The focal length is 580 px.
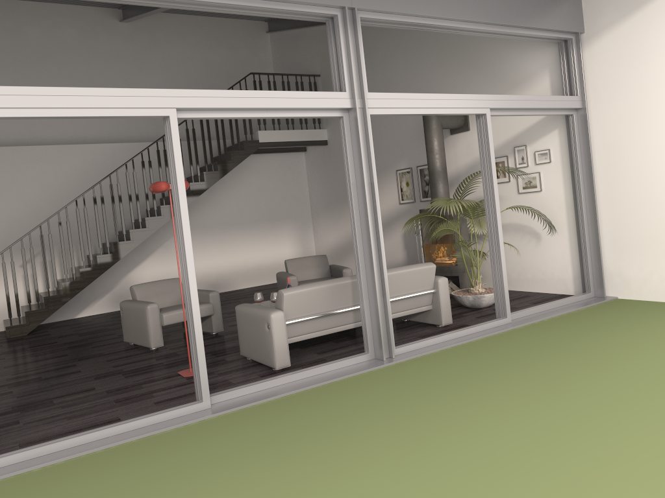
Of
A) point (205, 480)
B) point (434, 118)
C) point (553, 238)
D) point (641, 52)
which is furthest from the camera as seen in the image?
point (434, 118)

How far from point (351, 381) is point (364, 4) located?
3.18 m

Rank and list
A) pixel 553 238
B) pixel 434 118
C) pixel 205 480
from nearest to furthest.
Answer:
pixel 205 480 → pixel 553 238 → pixel 434 118

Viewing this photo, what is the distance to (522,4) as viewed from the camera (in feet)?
19.8

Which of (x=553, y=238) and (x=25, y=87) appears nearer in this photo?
(x=25, y=87)

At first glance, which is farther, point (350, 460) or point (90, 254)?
point (90, 254)

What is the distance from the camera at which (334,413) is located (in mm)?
3875

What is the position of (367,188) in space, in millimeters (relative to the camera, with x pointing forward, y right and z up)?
(5000, 302, 334)

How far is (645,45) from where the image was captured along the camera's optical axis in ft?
19.8

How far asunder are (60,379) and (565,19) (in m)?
6.57

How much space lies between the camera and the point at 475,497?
2603mm

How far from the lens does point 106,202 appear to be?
33.7 feet

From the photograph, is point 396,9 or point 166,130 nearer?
point 166,130

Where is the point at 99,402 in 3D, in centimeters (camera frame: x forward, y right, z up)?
(474, -192, -145)

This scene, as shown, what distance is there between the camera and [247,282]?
457 inches

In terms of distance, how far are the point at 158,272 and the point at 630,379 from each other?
8.59 meters

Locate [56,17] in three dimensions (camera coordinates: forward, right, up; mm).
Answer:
(10859, -5202, 3948)

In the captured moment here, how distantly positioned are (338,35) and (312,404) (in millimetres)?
3027

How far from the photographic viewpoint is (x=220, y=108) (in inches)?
171

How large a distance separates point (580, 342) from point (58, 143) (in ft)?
31.8

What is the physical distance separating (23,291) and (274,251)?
4630 mm

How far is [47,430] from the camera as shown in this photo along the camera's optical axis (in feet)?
13.7

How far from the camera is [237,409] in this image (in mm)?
4159
